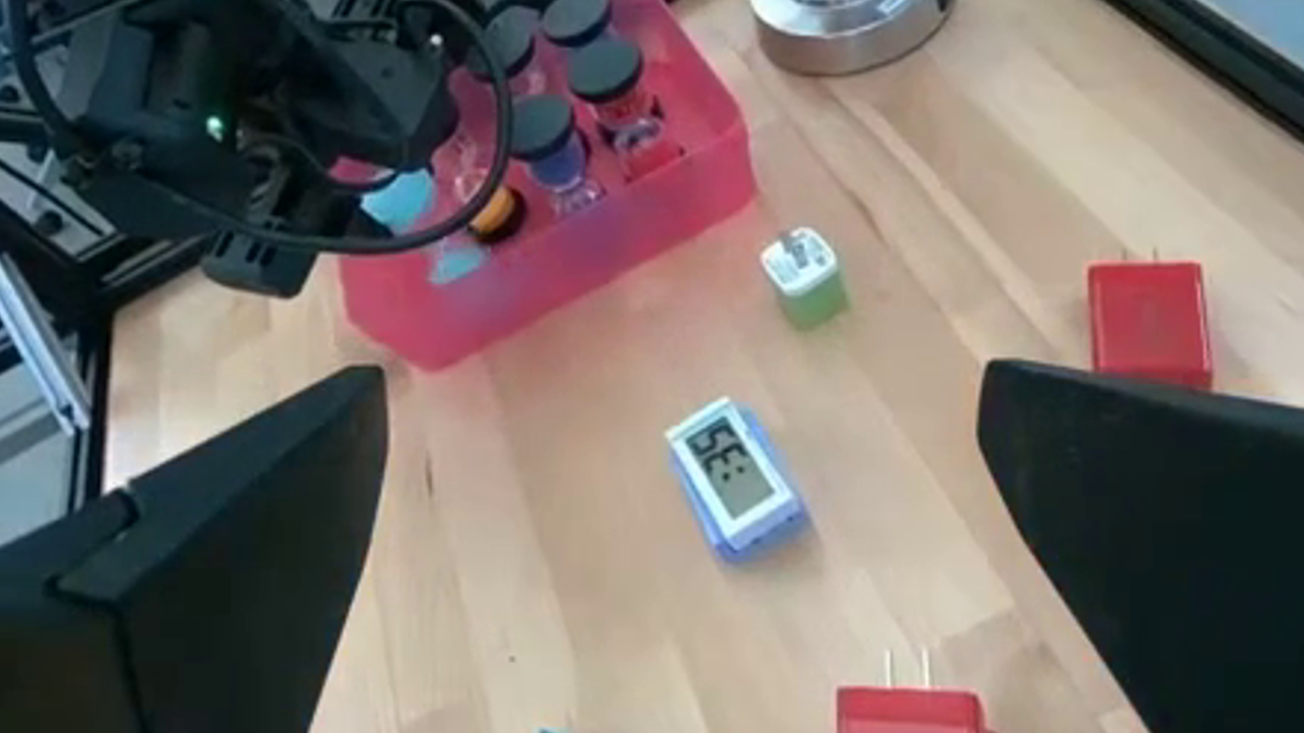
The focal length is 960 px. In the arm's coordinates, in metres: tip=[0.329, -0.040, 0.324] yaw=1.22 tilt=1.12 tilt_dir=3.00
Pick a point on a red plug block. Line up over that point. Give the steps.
Red plug block: at (1145, 294)
Going straight down, the gripper lands: below the picture
Offset right in the picture ≈ 0.119 m
Offset up in the picture ≈ 0.205 m
Picture right, in the arm's axes = (cos(yaw), sin(yaw)) = (cos(1.22), sin(1.22)) = (0.344, 0.939)
Picture up, in the arm's axes = (-sin(yaw), cos(yaw)) = (-0.939, 0.344)
Move = offset right · picture right + offset up · picture up = 0.119 · (0.344, 0.939) + 0.205 · (-0.939, 0.344) = (-0.152, 0.182) m
New position = tip + move = (0.329, -0.040) + (-0.152, 0.182) = (0.177, 0.142) m
Length of the move = √((-0.152)² + 0.182²) = 0.237 m
Already lined up (within 0.02 m)? 0.237 ≥ 0.02, so no
